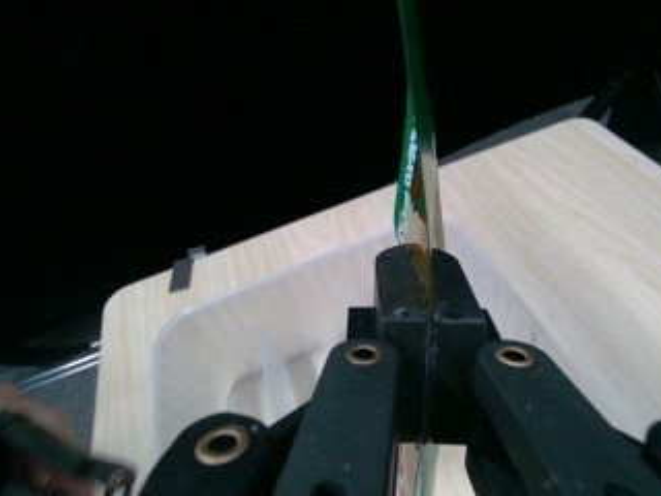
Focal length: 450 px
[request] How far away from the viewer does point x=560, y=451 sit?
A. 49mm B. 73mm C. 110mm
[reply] A. 49mm
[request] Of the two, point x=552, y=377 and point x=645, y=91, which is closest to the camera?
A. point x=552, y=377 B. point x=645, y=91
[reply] A. point x=552, y=377
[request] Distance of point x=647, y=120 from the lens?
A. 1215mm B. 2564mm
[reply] A. 1215mm
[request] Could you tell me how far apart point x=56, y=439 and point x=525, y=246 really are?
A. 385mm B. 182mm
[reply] A. 385mm
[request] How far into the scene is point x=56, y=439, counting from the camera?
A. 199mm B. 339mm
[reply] A. 199mm
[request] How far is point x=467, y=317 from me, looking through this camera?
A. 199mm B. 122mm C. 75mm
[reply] C. 75mm
